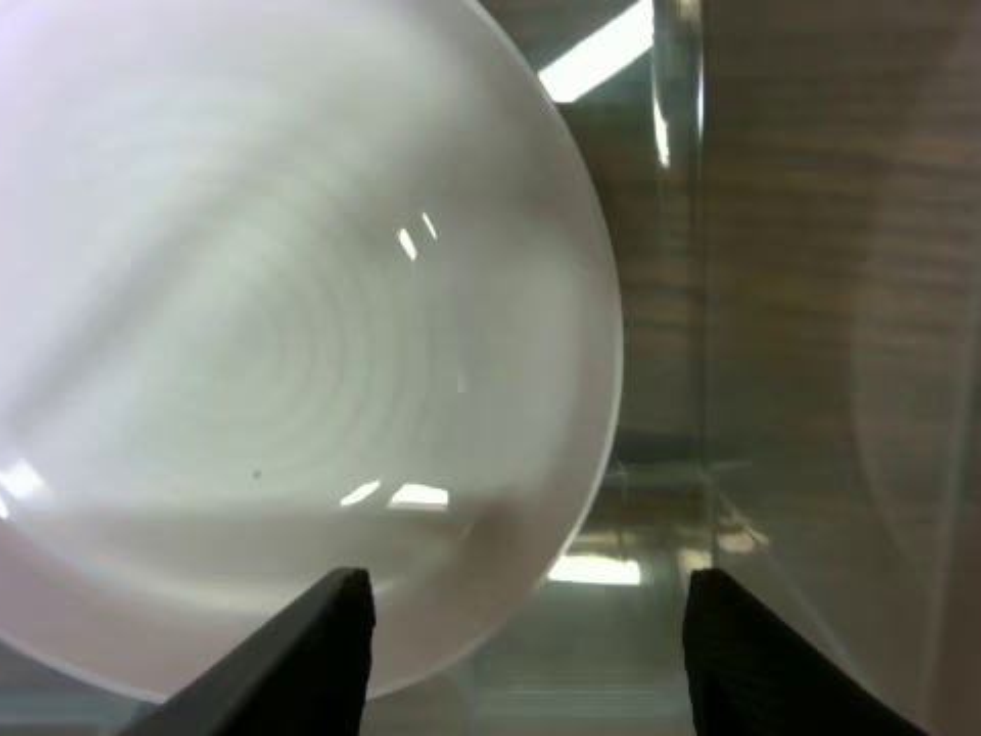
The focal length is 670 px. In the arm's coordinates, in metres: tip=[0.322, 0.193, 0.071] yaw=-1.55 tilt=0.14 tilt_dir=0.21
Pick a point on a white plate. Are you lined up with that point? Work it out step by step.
White plate: pixel (248, 334)
Spot straight below the gripper: (527, 413)
Offset right in the picture ≈ -0.063 m
Offset up in the picture ≈ 0.024 m
Picture right, in the arm's axes = (cos(yaw), sin(yaw)) = (cos(-1.55), sin(-1.55)) = (0.021, -1.000)
Picture up, in the arm's axes = (-sin(yaw), cos(yaw)) = (1.000, 0.021)
Move = offset right × picture right + offset up × picture up = -0.063 × (0.021, -1.000) + 0.024 × (1.000, 0.021) = (0.023, 0.064) m
Goal = tip + move = (0.322, 0.193) + (0.023, 0.064) = (0.345, 0.257) m
Distance to move = √(0.023² + 0.064²) = 0.068 m
Lined up (within 0.02 m)? 0.068 ≥ 0.02, so no
